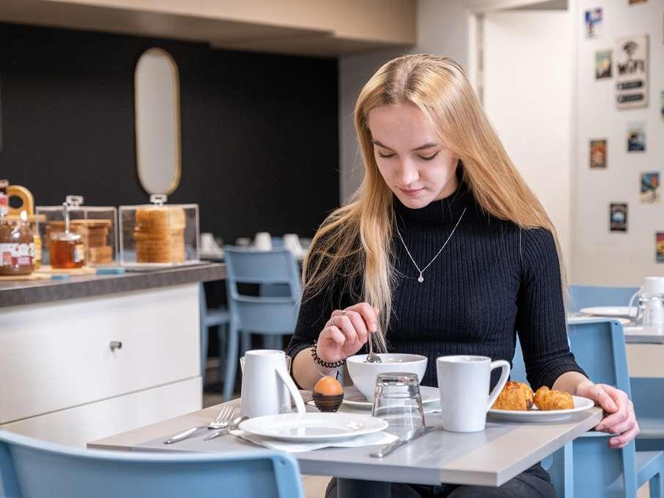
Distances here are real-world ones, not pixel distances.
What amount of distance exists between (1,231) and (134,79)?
3538 mm

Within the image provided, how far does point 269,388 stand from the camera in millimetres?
1487

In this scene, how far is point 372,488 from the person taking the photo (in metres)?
1.46

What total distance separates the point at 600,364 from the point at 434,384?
639 mm

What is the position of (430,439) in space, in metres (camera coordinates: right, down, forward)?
(0.13, 0.25, 1.35)

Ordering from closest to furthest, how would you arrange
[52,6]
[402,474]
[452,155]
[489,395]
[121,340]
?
[402,474]
[489,395]
[452,155]
[121,340]
[52,6]

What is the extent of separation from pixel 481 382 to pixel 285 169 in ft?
19.7

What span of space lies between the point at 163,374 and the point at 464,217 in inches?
58.9

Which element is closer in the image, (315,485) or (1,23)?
(315,485)

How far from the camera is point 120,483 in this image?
1.05m

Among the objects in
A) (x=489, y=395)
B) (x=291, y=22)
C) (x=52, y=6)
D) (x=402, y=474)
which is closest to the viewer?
(x=402, y=474)

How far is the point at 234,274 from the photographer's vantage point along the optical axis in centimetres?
542

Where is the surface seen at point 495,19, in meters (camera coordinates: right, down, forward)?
(1.06, -1.49, 6.66)

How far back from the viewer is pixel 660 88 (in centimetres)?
527

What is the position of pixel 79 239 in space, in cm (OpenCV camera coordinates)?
(-78, -3, 313)

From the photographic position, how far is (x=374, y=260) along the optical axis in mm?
1924

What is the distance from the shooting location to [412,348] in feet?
6.16

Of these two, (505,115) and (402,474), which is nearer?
(402,474)

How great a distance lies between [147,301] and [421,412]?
1.81m

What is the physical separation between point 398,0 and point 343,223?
17.1 ft

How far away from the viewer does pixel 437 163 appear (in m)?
1.78

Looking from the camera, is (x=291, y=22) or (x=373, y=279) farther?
(x=291, y=22)

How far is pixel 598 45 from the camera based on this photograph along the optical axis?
5.53 metres
